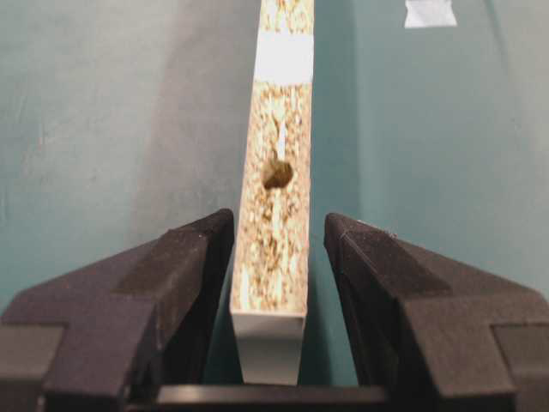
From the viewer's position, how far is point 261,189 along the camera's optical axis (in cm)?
12.6

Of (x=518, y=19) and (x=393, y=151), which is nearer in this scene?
(x=393, y=151)

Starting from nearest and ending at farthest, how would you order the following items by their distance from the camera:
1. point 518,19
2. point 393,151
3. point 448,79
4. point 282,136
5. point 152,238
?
point 282,136 → point 152,238 → point 393,151 → point 448,79 → point 518,19

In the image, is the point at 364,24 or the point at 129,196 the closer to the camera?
the point at 129,196

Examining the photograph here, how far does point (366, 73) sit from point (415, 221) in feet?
0.238

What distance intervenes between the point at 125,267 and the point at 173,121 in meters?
0.124

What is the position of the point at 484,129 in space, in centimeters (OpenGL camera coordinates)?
(8.6, 2.9, -21.4)

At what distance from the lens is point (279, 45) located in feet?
0.503

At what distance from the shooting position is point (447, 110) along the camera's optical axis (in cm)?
21.9

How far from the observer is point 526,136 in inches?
8.39

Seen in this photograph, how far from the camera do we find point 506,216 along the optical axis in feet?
0.635

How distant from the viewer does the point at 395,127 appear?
0.214 metres

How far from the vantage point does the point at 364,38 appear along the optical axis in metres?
0.241

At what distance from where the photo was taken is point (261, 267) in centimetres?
11.5

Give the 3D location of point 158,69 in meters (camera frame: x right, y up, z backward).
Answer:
(-0.045, 0.056, -0.230)

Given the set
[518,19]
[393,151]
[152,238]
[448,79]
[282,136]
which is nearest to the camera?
[282,136]

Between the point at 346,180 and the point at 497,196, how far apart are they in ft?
0.180

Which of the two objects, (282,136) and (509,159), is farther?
(509,159)

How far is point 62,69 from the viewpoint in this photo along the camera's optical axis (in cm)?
23.1

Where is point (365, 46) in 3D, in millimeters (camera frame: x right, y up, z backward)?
(44, 68, -238)

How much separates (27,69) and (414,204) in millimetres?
168

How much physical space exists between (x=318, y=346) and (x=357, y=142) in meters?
0.082
